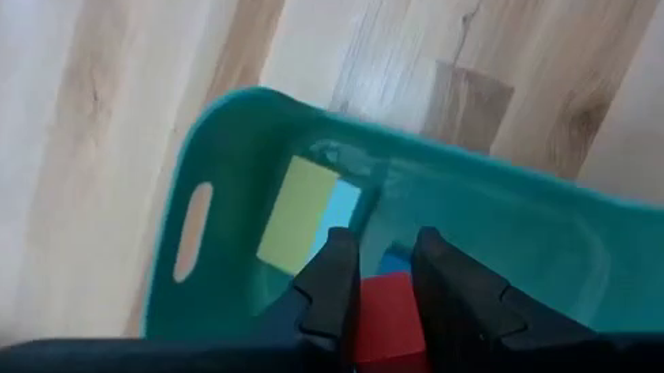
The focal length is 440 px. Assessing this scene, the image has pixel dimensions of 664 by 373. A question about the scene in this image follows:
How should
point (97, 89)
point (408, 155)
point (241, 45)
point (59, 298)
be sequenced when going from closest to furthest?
point (408, 155) < point (241, 45) < point (97, 89) < point (59, 298)

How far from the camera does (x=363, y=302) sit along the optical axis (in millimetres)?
90

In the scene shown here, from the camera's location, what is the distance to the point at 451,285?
0.075 metres

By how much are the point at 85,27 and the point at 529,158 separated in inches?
10.82

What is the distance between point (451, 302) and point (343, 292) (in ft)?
0.060

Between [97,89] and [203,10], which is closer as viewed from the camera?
[203,10]

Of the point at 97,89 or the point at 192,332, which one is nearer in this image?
the point at 192,332

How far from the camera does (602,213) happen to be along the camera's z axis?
0.679 ft

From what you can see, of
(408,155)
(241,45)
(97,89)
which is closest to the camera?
(408,155)

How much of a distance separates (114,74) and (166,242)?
14.1 centimetres

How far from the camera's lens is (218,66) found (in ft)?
0.838

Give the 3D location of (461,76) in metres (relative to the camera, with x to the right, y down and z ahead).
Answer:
(0.066, -0.056, 0.221)

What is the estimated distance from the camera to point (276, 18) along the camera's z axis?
24.3 centimetres

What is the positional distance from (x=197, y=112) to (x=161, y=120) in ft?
0.085

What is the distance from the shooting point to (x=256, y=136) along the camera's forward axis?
8.44 inches

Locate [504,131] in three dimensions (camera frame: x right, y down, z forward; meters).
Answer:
(0.087, -0.028, 0.219)

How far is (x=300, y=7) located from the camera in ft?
0.784

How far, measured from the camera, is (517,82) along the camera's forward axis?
8.45 inches

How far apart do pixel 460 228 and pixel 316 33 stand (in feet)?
0.425

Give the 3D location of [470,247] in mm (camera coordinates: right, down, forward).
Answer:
(72, 31, 227)

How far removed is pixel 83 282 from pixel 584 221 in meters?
0.308

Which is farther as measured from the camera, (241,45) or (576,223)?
(241,45)

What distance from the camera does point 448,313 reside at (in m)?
0.075
